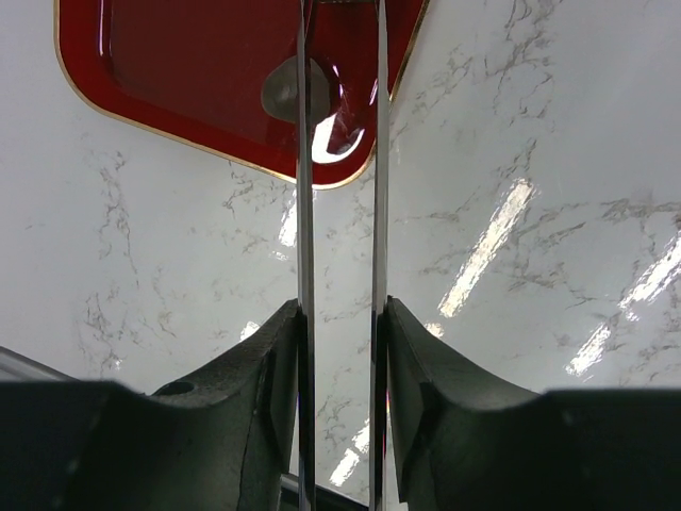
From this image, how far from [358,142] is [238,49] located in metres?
0.076

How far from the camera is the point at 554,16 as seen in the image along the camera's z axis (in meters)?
0.186

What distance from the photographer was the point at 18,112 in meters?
0.243

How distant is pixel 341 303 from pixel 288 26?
157 mm

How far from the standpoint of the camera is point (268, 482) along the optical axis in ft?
0.260

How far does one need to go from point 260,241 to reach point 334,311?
0.064 metres

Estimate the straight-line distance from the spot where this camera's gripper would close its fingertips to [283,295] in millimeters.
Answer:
124

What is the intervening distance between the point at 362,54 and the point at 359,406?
22.4cm

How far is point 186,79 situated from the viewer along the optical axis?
0.722ft

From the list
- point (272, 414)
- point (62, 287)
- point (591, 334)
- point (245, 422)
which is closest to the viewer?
point (245, 422)

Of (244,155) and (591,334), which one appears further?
(591,334)

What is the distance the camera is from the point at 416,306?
256 mm

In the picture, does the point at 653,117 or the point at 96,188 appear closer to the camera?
the point at 653,117

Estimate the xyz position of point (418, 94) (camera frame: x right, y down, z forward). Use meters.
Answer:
(0.036, -0.082, 0.208)

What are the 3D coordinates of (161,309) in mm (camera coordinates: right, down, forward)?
(-128, 36, 286)

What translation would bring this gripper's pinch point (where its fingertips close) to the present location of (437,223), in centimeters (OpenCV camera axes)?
(5.3, -3.8, 8.4)

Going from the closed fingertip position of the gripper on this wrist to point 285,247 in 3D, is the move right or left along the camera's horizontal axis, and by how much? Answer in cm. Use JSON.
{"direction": "left", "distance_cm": 3.5}

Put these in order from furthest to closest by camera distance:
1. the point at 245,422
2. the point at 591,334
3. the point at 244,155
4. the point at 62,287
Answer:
the point at 62,287 → the point at 591,334 → the point at 244,155 → the point at 245,422

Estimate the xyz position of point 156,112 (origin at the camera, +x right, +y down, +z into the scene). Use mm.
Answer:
(-102, -78, 223)

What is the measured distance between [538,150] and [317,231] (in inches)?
4.96

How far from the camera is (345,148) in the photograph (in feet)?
0.722

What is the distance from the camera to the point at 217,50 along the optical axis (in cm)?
21.2

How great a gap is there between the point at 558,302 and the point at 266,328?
19.4 centimetres

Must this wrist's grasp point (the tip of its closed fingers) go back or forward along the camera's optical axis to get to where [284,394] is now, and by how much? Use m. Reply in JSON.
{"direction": "back", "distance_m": 0.053}

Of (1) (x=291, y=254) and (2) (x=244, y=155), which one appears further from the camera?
(1) (x=291, y=254)

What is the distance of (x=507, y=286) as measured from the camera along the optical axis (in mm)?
242

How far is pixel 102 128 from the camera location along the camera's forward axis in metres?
0.239
